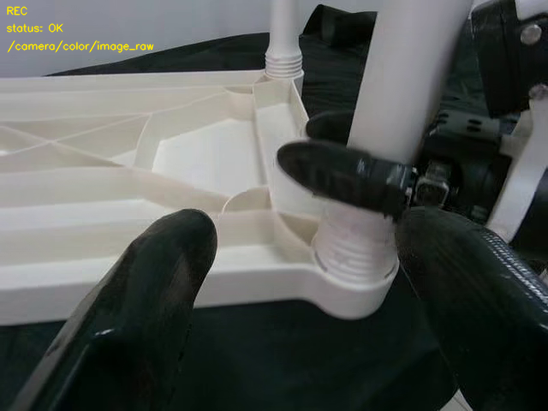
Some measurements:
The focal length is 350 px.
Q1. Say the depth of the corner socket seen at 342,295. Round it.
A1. roughly 19 centimetres

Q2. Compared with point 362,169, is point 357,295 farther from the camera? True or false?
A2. true

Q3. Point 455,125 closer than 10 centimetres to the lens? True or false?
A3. false

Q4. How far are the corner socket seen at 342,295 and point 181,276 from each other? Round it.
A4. roughly 14 centimetres

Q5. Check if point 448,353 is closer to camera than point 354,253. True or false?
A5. true

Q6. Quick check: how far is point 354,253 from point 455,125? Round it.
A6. roughly 8 centimetres

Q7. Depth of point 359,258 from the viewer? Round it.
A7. roughly 18 centimetres

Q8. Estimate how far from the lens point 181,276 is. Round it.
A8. roughly 7 centimetres

